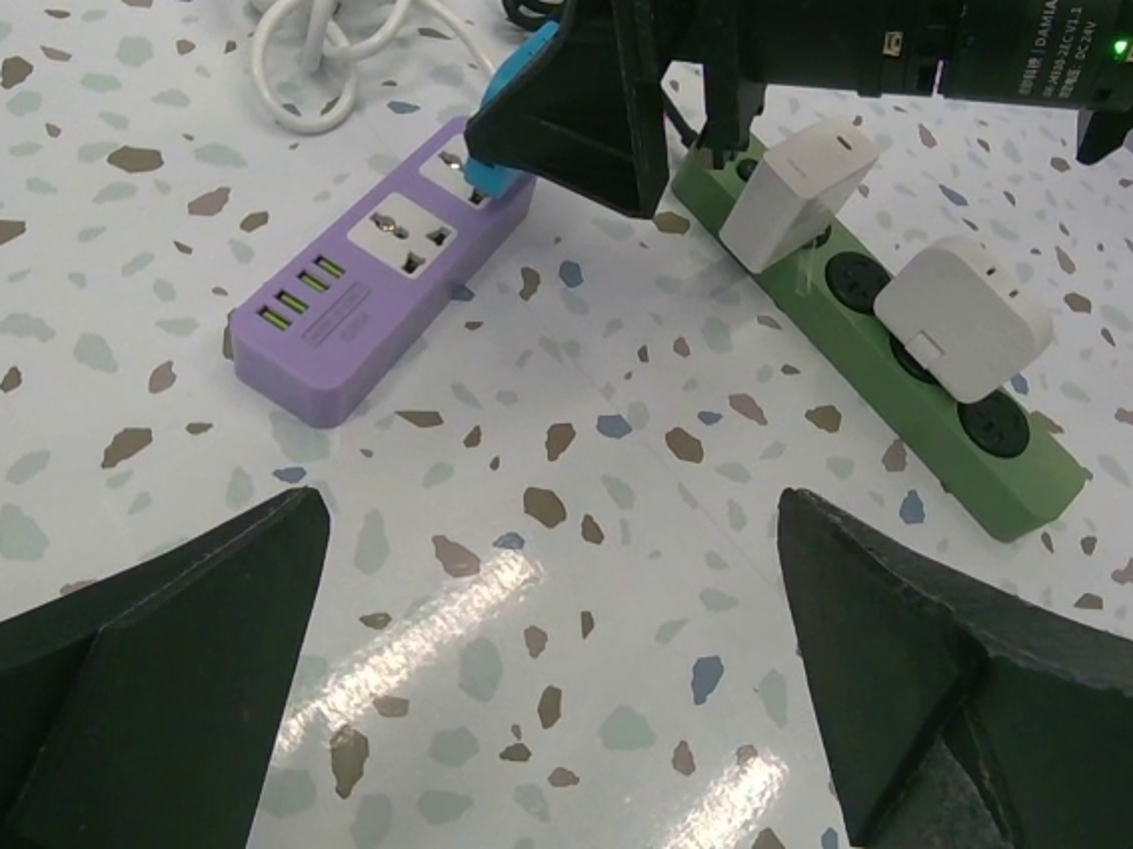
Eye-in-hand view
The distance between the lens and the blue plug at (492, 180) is 31.6 cm.
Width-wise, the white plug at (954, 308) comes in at 6.3 cm.
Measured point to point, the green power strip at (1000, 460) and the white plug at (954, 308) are 7.6 cm apart.
